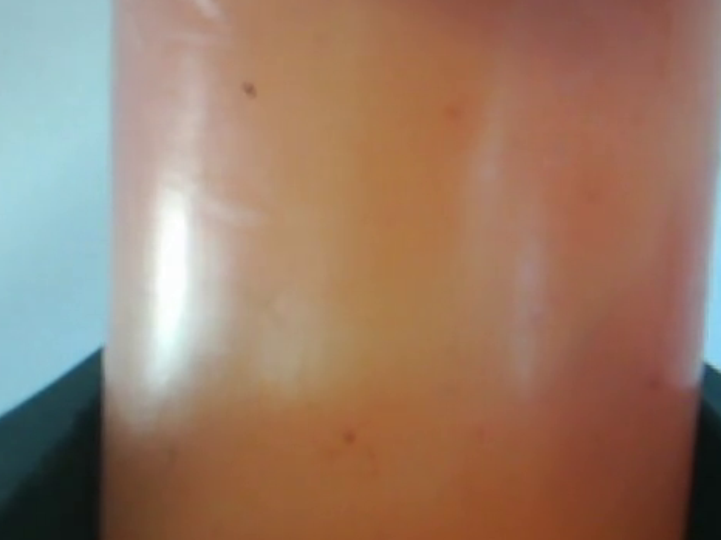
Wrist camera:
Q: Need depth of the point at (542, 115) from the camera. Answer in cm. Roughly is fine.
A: Estimated at 7 cm.
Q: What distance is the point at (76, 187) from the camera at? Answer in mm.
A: The point at (76, 187) sits about 329 mm away.
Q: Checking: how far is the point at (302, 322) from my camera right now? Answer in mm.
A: Approximately 73 mm.
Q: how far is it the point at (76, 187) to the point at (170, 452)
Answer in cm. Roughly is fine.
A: Roughly 27 cm in a straight line.
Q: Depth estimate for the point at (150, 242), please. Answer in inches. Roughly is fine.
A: I'd estimate 3 in.
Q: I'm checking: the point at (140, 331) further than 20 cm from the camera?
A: No
